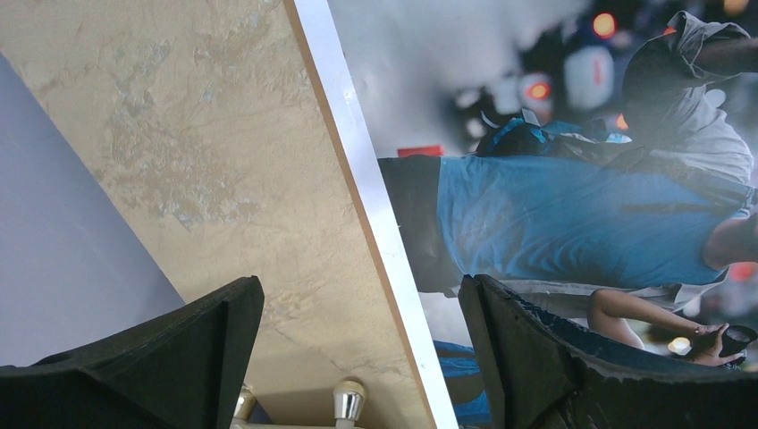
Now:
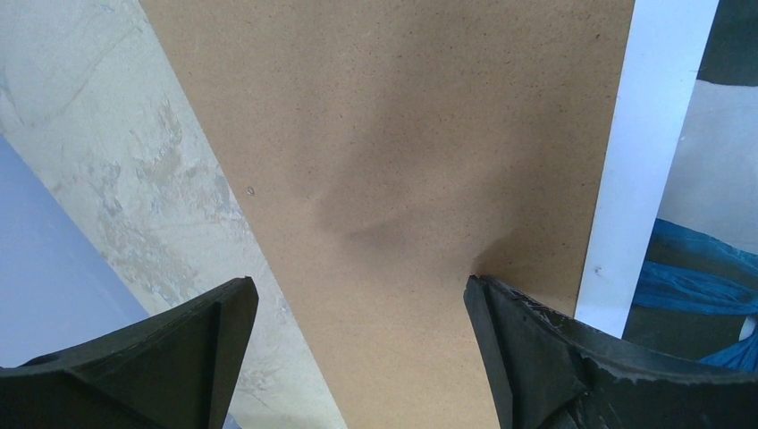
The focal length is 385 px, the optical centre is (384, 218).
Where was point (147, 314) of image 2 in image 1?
[140, 250]
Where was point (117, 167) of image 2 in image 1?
[166, 48]
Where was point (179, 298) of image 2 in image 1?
[203, 217]
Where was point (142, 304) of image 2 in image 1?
[140, 237]
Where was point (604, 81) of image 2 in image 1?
out of view
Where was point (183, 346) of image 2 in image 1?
on the gripper
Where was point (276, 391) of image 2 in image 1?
[311, 316]
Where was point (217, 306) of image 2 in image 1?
on the gripper
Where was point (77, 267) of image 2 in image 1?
[49, 195]
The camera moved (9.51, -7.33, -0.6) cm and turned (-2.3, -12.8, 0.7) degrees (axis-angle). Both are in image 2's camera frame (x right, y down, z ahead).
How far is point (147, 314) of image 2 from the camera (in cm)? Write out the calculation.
Match in image 1: (140, 250)
Lens distortion: small
Corrected for the turn = (140, 250) rotated by (2.3, 12.8, -0.7) degrees = (248, 234)
Parallax in x = 248 - 147 = 101 px
Pixels from centre = 248 - 384 = -136 px
Depth = (focal length * move right - pixels from centre * move ahead) / parallax = (385 * 9.51 - (-136) * (-0.6)) / 101 = (3661.35 - 81.6) / 101 = 3579.75 / 101 = 35.4 cm
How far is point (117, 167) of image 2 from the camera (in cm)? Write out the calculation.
Match in image 1: (166, 48)
Lens distortion: small
Corrected for the turn = (166, 48) rotated by (2.3, 12.8, -0.7) degrees = (264, 48)
Parallax in x = 264 - 117 = 147 px
Pixels from centre = 264 - 384 = -120 px
Depth = (focal length * move right - pixels from centre * move ahead) / parallax = (385 * 9.51 - (-120) * (-0.6)) / 147 = (3661.35 - 72) / 147 = 3589.35 / 147 = 24.4 cm
